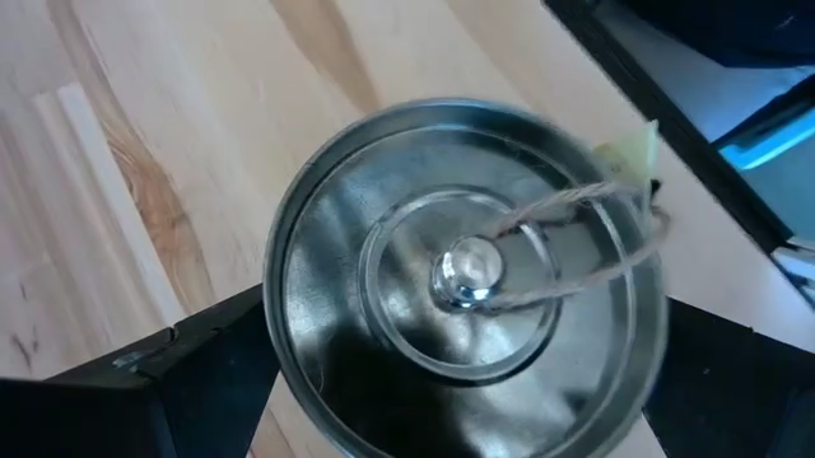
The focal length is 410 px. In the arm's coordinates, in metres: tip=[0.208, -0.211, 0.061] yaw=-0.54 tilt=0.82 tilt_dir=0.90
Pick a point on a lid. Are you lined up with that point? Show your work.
Lid: at (425, 377)
Going straight down, the gripper lands at: (448, 305)
Offset right in the image ≈ -0.008 m
Offset up in the image ≈ -0.020 m
Image right, in the arm's axes = (cos(yaw), sin(yaw)) = (cos(-0.54), sin(-0.54)) = (0.858, -0.514)
Image up, in the arm's axes = (-sin(yaw), cos(yaw)) = (0.514, 0.858)
Move = offset right * image right + offset up * image up = -0.008 * (0.858, -0.514) + (-0.020) * (0.514, 0.858) = (-0.017, -0.013) m
Goal = tip + move = (0.208, -0.211) + (-0.017, -0.013) = (0.191, -0.224) m
Length of the move = sqrt((-0.017)^2 + (-0.013)^2) = 0.021 m
Lined up (within 0.02 m)? 0.021 >= 0.02, so no
